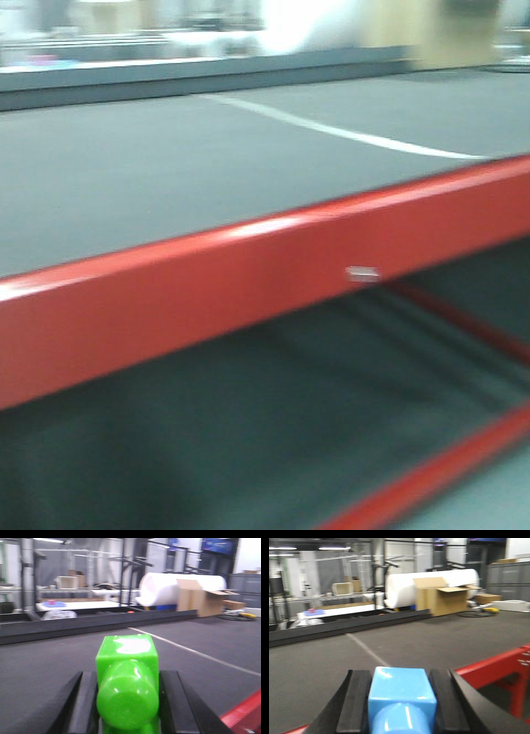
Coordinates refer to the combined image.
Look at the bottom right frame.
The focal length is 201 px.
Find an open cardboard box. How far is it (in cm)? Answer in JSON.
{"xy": [444, 597], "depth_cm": 173.9}
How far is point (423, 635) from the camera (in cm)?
126.5
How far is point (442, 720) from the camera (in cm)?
7.8
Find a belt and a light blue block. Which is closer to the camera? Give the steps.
Belt: pixel (318, 661), depth ≈ 97.6 cm
Light blue block: pixel (401, 695), depth ≈ 8.9 cm
Comparison: 8.9 < 97.6
Closer: light blue block
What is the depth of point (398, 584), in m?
1.95
